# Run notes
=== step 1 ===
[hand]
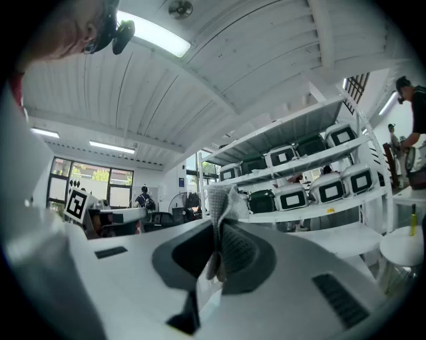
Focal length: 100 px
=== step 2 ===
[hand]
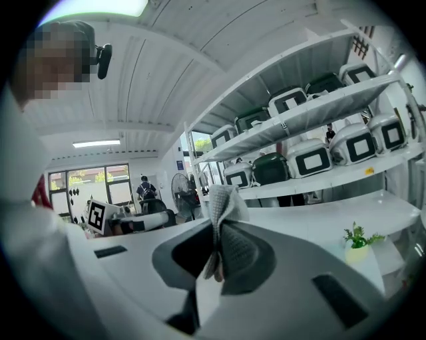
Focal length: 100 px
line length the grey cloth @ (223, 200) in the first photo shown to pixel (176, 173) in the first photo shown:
484 cm
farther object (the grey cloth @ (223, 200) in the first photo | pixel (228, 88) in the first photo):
pixel (228, 88) in the first photo
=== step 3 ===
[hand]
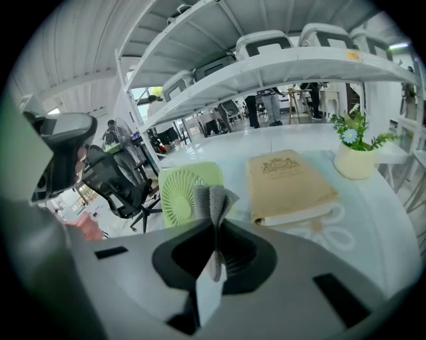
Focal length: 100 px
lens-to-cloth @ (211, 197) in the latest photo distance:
10 cm
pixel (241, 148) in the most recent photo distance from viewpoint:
57 cm
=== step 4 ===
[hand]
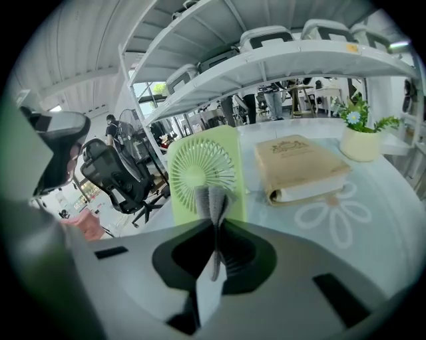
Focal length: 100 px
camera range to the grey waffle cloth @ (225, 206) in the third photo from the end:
10 cm
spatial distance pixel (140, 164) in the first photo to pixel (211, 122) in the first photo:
337 cm
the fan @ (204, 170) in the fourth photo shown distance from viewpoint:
14 cm
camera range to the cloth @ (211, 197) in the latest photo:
10 cm
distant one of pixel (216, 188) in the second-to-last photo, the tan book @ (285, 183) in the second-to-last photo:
the tan book @ (285, 183) in the second-to-last photo
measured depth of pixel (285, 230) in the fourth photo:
11 cm
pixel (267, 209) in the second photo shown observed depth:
116 cm
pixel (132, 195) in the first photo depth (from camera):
294 cm
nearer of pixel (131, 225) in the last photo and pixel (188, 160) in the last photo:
pixel (188, 160) in the last photo
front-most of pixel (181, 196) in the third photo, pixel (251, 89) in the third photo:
pixel (181, 196) in the third photo
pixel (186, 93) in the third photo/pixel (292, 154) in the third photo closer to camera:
pixel (292, 154) in the third photo
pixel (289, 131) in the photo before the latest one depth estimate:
60 cm
